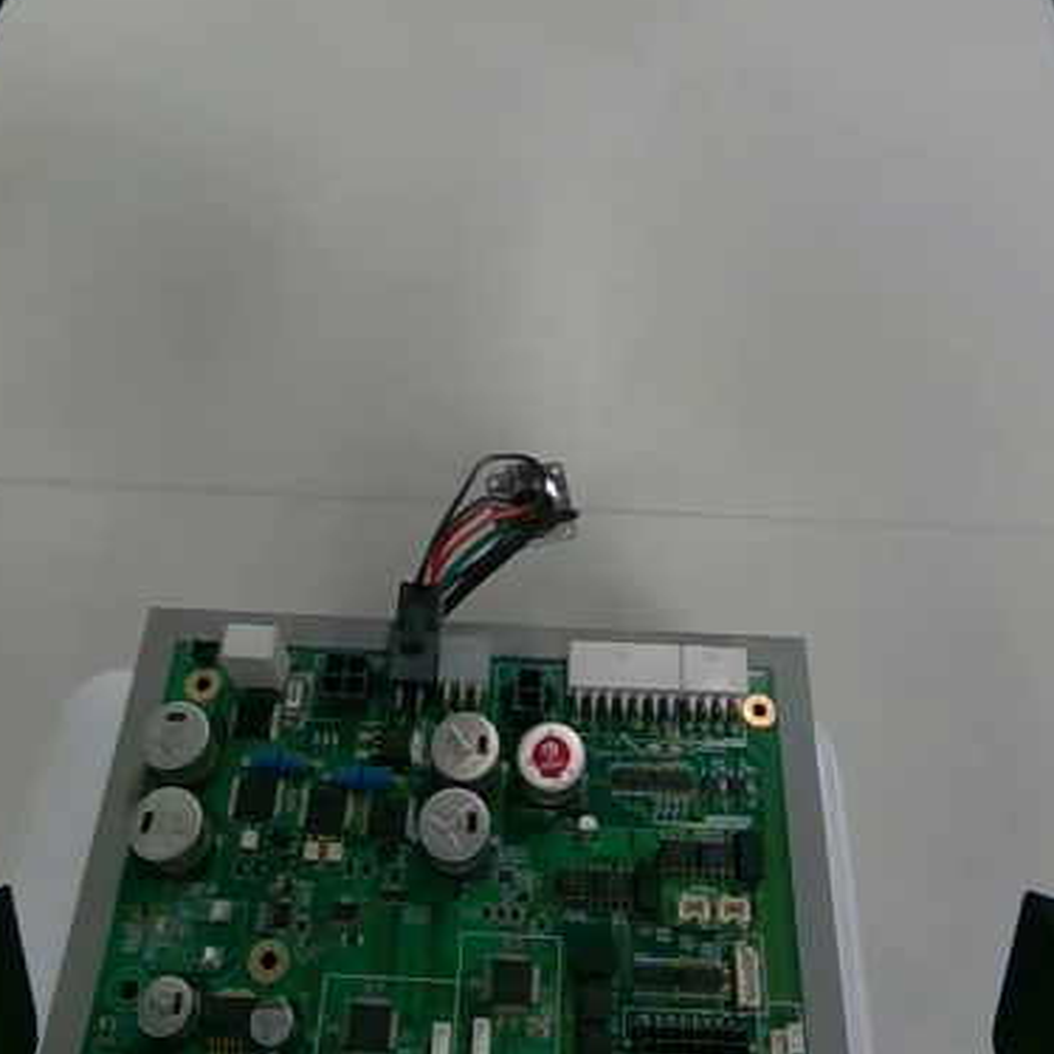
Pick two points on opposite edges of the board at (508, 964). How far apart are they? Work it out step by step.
True span: about 17.2 cm
Edge pixels: (107, 945), (797, 978)
Span in the image = sqrt((797 - 107)^2 + (978 - 945)^2) = 691 px
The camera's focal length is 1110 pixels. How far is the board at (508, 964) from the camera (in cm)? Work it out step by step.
Distance = focal length * true span / span in the image = 1110 * 17.2 / 691 = 27.6 cm
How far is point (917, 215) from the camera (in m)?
0.657
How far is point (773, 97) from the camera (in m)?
0.718
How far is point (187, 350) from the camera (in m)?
0.587
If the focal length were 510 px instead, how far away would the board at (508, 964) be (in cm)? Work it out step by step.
Distance = focal length * true span / span in the image = 510 * 17.2 / 691 = 12.7 cm
